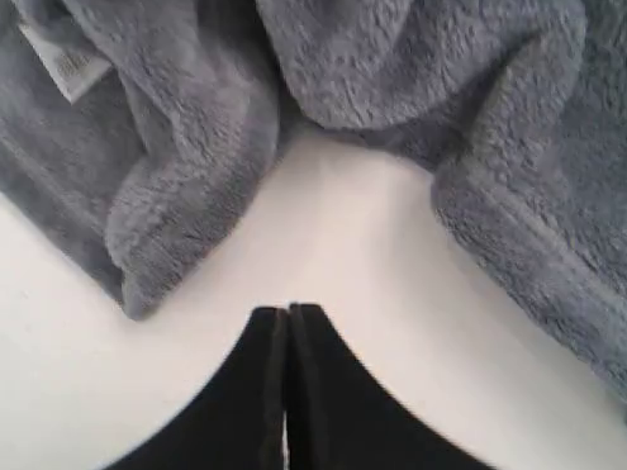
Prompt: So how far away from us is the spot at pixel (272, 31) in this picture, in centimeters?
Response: 18.9

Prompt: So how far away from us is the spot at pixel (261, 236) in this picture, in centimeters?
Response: 26.1

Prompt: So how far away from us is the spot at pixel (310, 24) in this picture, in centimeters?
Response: 18.5

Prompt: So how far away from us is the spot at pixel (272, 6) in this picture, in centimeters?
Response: 18.5

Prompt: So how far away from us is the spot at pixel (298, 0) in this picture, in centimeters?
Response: 18.4

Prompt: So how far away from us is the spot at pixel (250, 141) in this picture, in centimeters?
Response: 20.3

